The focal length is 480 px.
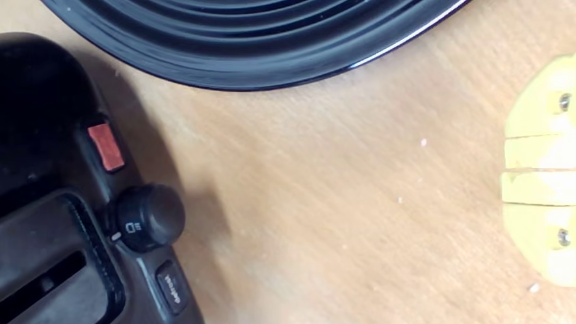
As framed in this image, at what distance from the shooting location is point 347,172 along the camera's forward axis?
0.32 metres

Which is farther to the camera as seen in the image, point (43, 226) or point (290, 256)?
point (290, 256)

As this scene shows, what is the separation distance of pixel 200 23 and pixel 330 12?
3.34 inches

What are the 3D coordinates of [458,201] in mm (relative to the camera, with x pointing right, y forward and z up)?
(102, 304, -24)

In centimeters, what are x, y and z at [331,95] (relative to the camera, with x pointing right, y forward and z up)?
(2.8, 31.2, 4.2)

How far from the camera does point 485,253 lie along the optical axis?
307mm

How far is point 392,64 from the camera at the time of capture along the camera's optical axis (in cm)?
29.5

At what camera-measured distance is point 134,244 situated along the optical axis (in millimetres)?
293

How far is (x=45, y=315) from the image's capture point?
238 mm

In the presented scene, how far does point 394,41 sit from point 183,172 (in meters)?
0.18

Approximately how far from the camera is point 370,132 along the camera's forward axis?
0.31m

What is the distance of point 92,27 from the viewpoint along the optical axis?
334 millimetres

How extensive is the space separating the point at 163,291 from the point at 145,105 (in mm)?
141

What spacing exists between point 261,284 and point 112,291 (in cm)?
12.2

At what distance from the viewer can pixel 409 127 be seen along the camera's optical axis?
301mm

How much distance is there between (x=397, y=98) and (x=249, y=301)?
0.625 ft

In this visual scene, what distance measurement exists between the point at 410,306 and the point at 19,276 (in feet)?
0.80

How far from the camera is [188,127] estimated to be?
0.35 meters

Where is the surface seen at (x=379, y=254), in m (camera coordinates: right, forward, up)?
(0.061, 0.329, -0.062)
